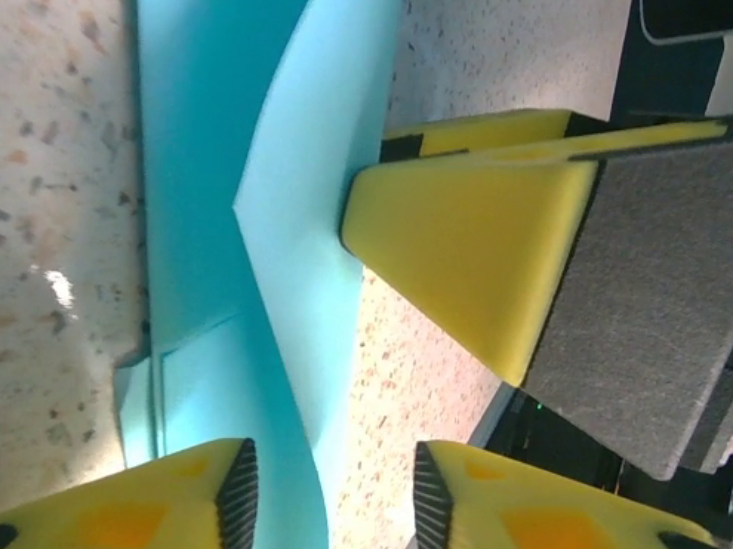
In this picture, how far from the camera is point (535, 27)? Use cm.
26.5 centimeters.

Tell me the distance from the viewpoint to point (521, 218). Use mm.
85 millimeters.

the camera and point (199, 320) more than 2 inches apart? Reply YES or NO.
YES.

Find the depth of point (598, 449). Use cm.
41.5 centimeters.

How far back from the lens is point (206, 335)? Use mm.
106 millimeters.

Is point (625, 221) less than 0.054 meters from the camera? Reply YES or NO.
NO.

